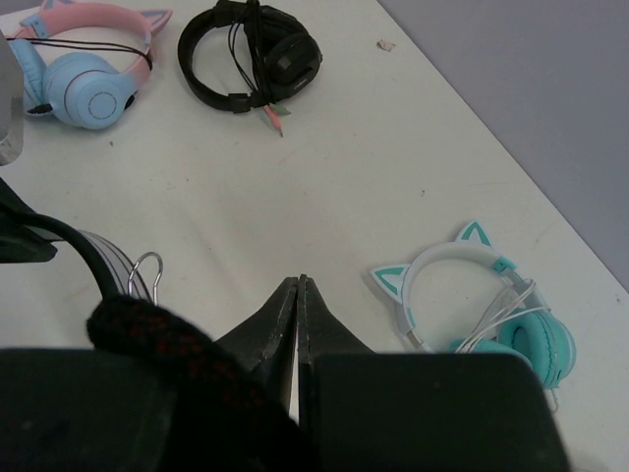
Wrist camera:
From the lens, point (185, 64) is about 0.503 m away.
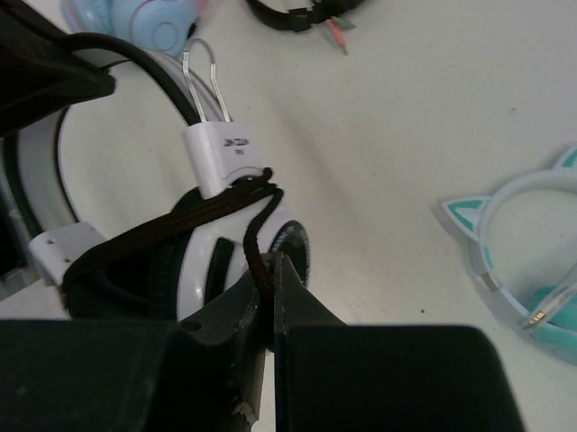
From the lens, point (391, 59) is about 0.431 m away.
